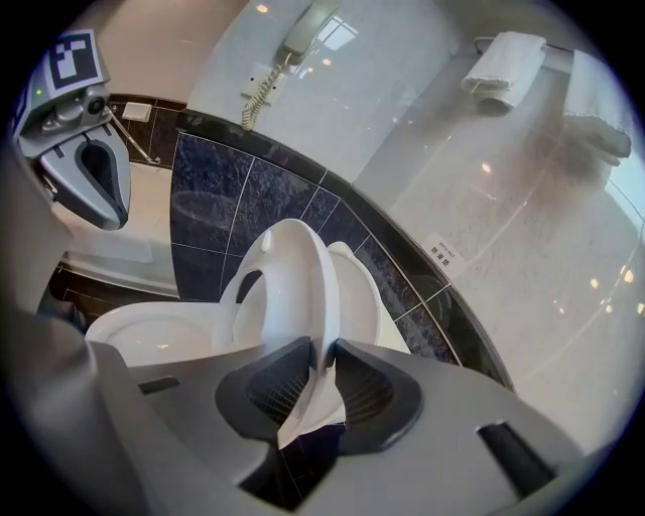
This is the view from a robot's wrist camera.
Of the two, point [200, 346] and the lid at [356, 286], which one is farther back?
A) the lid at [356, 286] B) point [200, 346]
B)

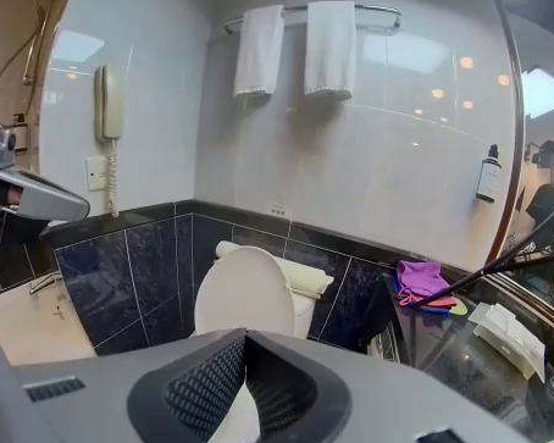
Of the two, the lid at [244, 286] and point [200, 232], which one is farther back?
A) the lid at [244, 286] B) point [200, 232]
B)

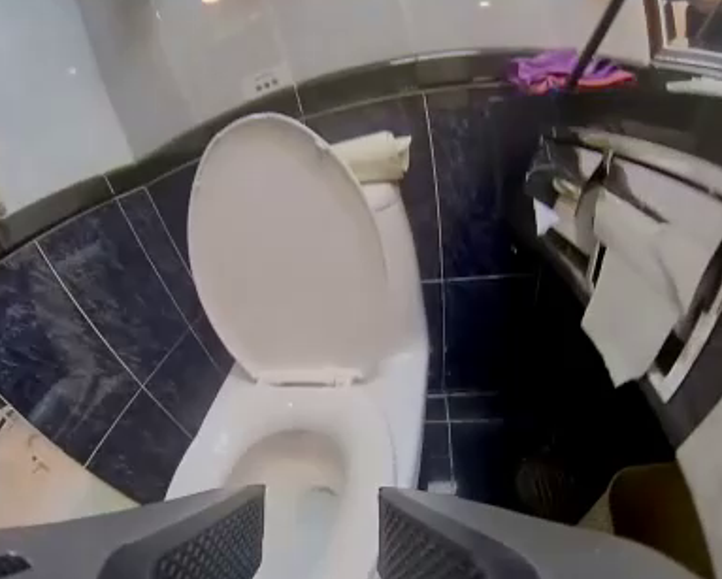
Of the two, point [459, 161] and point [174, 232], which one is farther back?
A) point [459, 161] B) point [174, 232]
B)

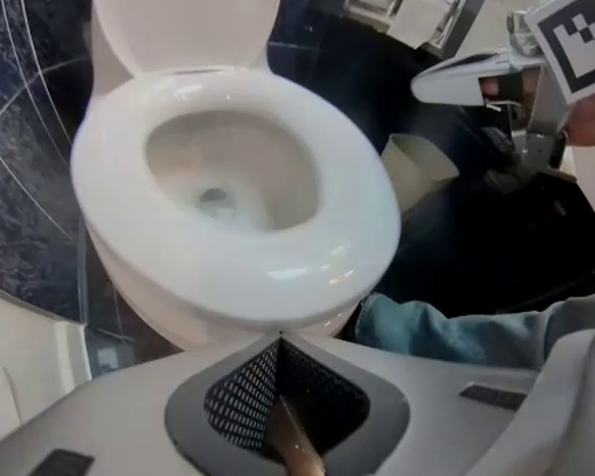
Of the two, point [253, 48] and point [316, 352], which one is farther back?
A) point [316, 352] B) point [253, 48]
B)

